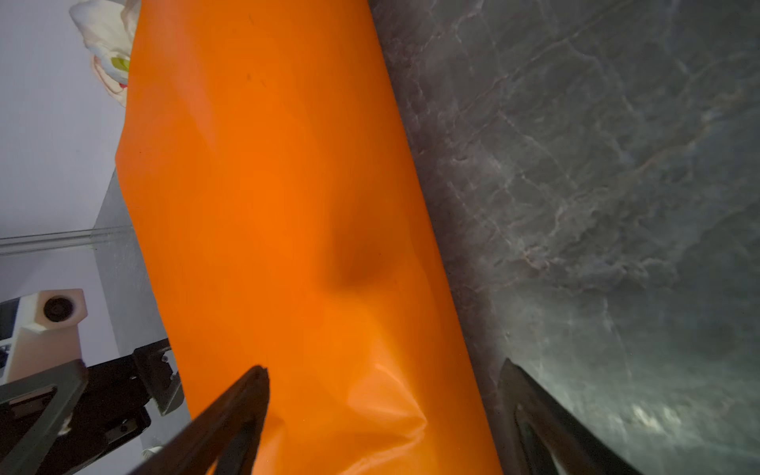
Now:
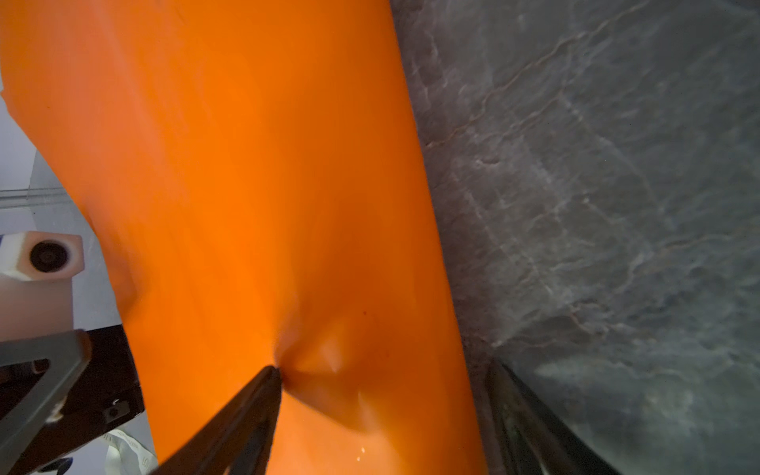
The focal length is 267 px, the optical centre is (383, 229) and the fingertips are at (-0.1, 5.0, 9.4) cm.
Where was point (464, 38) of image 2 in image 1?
[438, 83]
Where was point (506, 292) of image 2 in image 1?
[481, 248]
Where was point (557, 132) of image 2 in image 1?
[500, 135]
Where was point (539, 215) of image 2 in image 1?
[496, 191]
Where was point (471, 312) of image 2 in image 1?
[459, 268]
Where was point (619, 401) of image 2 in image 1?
[564, 316]
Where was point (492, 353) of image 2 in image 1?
[476, 297]
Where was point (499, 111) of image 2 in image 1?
[463, 125]
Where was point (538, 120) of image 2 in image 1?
[488, 129]
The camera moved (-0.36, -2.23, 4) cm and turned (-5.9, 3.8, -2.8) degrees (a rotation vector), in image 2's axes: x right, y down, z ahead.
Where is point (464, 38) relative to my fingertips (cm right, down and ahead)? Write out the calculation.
Match in image 1: (438, 83)
Lens distortion: small
With the camera's turn undone = (438, 83) rotated by (5.9, -3.8, 2.8) degrees = (431, 50)
Parallax in x = 431 - 464 = -33 px
Pixels from centre = 431 - 383 = 48 px
Depth = (focal length * move right - pixels from centre * move ahead) / parallax = (267 * (-0.36) - 48 * 4) / (-33) = (-96.12 - 192) / (-33) = -288.12 / (-33) = 8.7 cm
Right of the camera: about 2.6 cm
Down from the camera: about -5.8 cm
From the fingertips = (right, down, depth) - fingertips = (2.6, -5.8, 8.7) - (-0.1, 5.0, 9.4) = (2.7, -10.8, -0.7) cm
Between the fingers? no
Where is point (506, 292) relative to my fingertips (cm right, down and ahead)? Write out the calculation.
Match in image 1: (481, 248)
Lens distortion: small
With the camera's turn undone = (481, 248) rotated by (5.9, -3.8, 2.8) degrees = (461, 225)
Parallax in y = 225 - 292 = -67 px
Pixels from centre = 225 - 229 = -4 px
Depth = (focal length * move down - pixels from centre * move ahead) / parallax = (267 * (-2.23) - (-4) * 4) / (-67) = (-595.41 - (-16)) / (-67) = -579.41 / (-67) = 8.6 cm
Right of the camera = (x - centre x) * depth / focal length = (506 - 383) * 8.6 / 267 = 4.0 cm
Down from the camera = (y - centre y) * depth / focal length = (292 - 229) * 8.6 / 267 = 2.0 cm
From the fingertips = (right, down, depth) - fingertips = (4.0, 2.0, 8.6) - (-0.1, 5.0, 9.4) = (4.1, -3.0, -0.8) cm
Between the fingers? no
